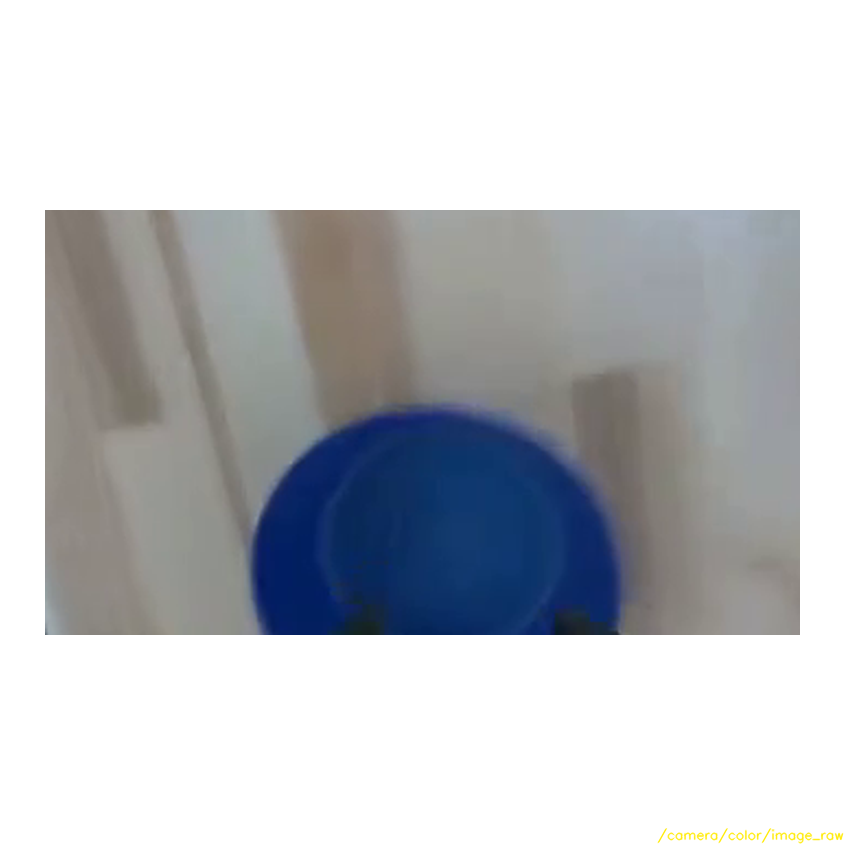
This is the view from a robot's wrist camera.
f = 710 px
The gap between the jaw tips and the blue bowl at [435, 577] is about 15.1 centimeters.
